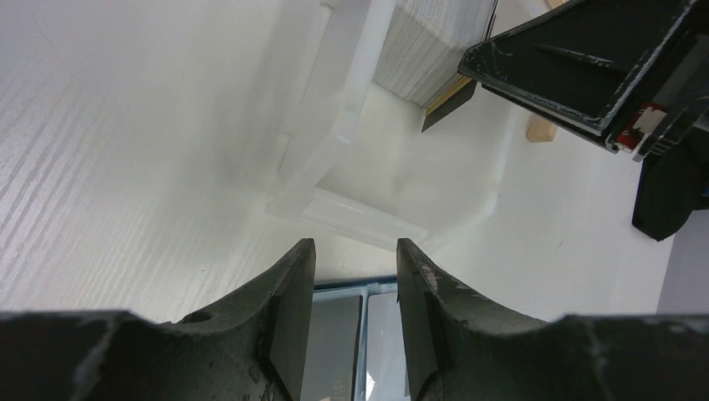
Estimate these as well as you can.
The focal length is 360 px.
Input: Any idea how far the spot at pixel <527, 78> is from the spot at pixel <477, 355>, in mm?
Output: about 159 millimeters
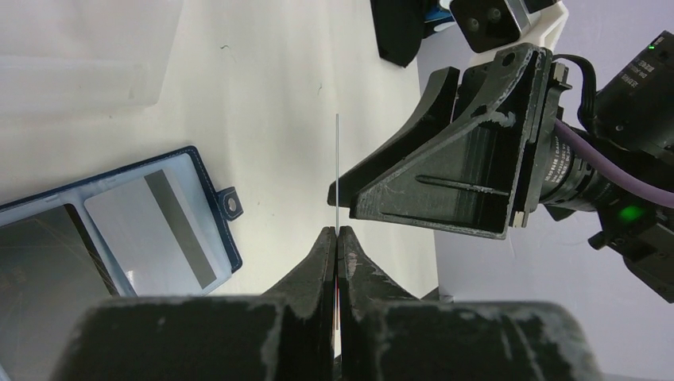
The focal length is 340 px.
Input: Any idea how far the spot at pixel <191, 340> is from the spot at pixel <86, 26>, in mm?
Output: about 248 millimeters
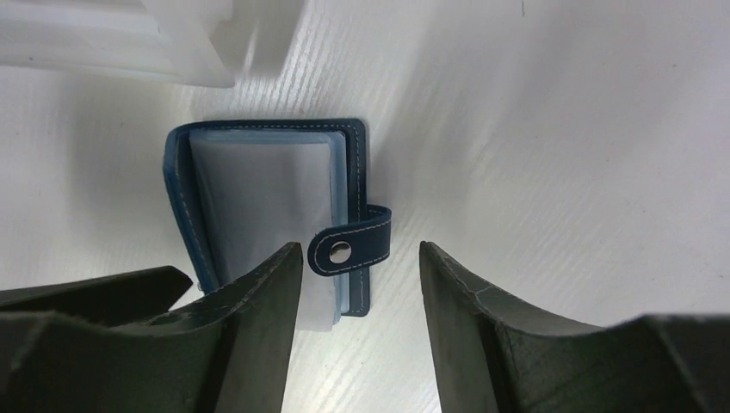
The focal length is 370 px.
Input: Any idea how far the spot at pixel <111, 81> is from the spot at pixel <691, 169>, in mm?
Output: about 259 millimeters
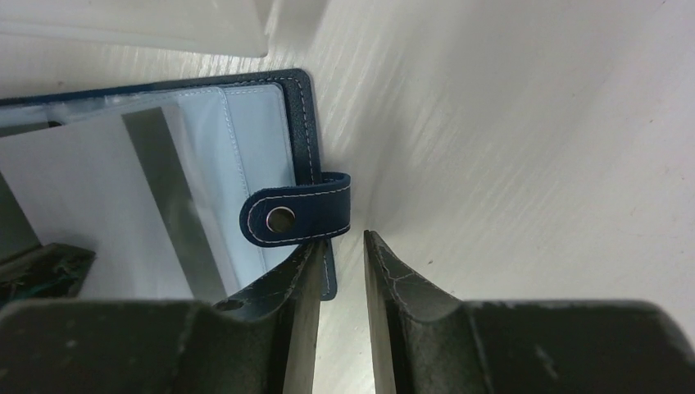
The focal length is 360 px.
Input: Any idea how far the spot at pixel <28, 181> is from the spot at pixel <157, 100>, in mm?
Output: about 48 millimeters
